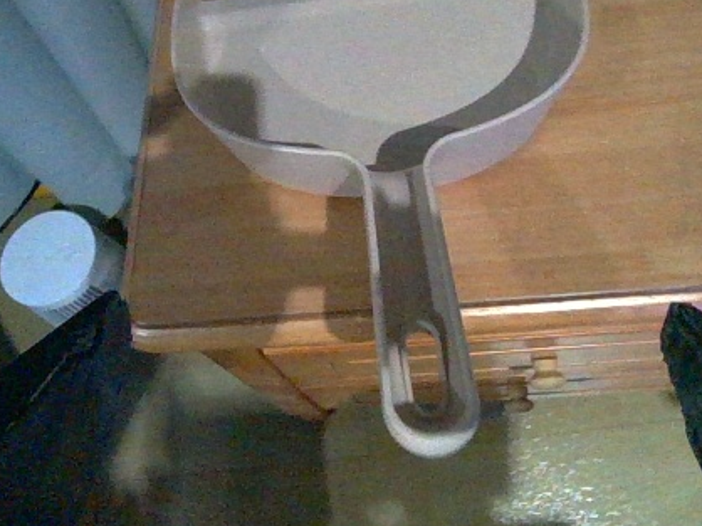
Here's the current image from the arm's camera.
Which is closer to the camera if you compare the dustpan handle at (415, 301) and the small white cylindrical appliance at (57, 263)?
The dustpan handle is closer.

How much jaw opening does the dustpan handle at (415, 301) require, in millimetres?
It measures about 30 mm.

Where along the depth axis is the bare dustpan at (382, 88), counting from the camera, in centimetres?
It's roughly 38.3 cm from the lens.

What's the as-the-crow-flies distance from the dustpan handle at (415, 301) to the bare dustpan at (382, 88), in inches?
Close to 6.6 in.

